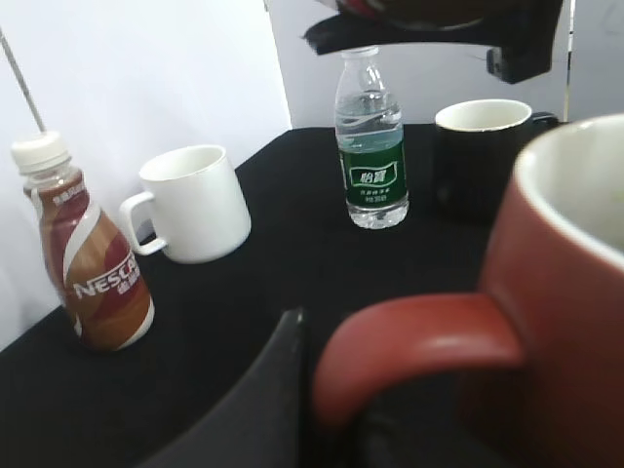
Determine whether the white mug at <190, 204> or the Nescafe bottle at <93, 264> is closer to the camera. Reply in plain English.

The Nescafe bottle sits closer.

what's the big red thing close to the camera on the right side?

A red mug

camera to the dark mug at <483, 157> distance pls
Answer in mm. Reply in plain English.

Roughly 415 mm from the viewpoint.

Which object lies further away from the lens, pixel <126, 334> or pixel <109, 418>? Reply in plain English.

Looks like pixel <126, 334>.

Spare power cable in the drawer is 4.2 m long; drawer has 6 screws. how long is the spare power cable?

4.2 m

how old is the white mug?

I can't tell the mug's age from a photo.

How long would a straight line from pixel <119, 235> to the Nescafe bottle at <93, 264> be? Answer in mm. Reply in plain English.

Around 32 mm, point to point.

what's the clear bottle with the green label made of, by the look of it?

It looks like clear plastic.

